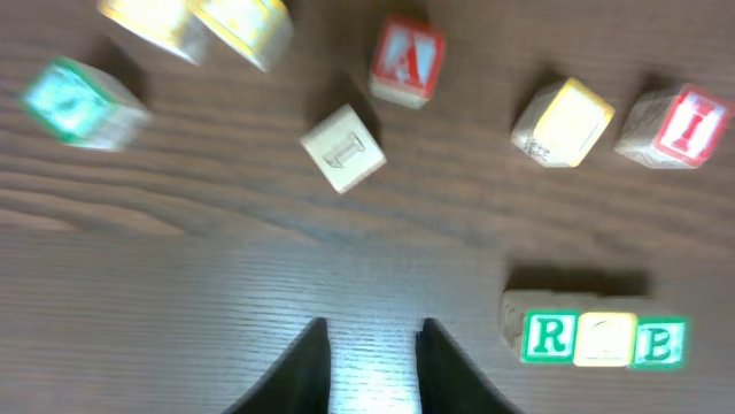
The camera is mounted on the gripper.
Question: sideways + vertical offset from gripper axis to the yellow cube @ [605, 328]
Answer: right by 5.0 inches, then down by 2.9 inches

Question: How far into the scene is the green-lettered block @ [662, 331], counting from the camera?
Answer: 7.9 inches

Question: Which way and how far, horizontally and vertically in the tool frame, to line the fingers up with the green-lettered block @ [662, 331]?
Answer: right by 6.2 inches, then down by 3.0 inches

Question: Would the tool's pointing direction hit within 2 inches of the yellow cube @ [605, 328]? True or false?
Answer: false

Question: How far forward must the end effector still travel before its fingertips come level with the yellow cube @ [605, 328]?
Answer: 3.1 inches

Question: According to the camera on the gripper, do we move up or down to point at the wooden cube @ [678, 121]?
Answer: up

